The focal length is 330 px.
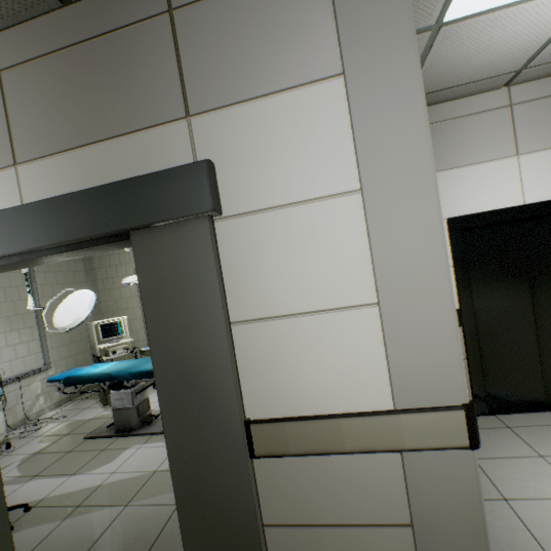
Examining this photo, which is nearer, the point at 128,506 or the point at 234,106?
the point at 234,106

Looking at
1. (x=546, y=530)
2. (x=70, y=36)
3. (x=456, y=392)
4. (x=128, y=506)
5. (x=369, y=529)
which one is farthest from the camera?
(x=128, y=506)

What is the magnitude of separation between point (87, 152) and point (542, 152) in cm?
404

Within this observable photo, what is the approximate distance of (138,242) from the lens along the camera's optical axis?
60.7 inches

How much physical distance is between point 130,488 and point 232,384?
249cm

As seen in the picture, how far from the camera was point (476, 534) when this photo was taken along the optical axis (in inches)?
54.7

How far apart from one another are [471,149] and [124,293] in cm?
667

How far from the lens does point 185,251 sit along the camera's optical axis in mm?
1506

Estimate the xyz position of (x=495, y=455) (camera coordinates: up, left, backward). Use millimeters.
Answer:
(-1535, -1866, -2835)

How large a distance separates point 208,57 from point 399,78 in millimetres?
855

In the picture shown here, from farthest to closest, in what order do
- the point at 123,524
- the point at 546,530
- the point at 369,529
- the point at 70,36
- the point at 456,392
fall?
the point at 123,524, the point at 546,530, the point at 70,36, the point at 369,529, the point at 456,392

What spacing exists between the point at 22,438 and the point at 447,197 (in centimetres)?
656

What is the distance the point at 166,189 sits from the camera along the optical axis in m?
1.46

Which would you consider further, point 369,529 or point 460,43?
point 460,43

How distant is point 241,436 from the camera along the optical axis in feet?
4.87

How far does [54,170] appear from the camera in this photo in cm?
169

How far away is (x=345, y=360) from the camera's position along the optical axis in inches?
58.4

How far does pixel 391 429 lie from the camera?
141 centimetres

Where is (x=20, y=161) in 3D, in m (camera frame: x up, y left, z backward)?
(0.61, 1.37, -1.72)

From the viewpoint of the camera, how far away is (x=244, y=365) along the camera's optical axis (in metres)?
1.56

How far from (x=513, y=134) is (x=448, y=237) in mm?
1157

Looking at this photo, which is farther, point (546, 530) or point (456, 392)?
point (546, 530)

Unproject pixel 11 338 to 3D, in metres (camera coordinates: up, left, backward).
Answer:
(-1.06, 4.47, -5.32)
